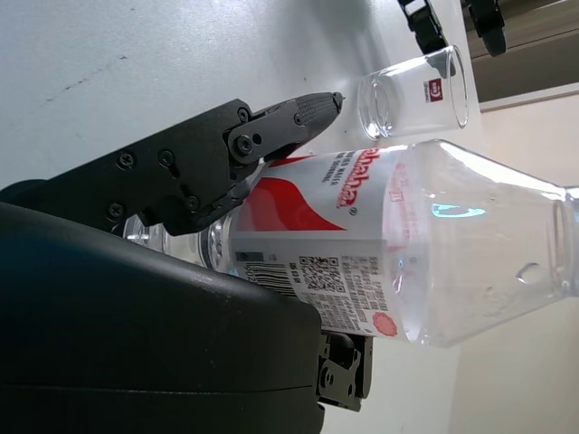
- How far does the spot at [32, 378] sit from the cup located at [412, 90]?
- 11.5in
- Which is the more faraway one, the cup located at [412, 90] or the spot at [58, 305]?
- the cup located at [412, 90]
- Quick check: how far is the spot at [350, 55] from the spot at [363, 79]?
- 0.9in
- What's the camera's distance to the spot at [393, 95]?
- 11.3in
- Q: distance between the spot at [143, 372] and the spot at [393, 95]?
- 11.1in
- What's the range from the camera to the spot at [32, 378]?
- 1.8in
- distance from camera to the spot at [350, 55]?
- 11.5in
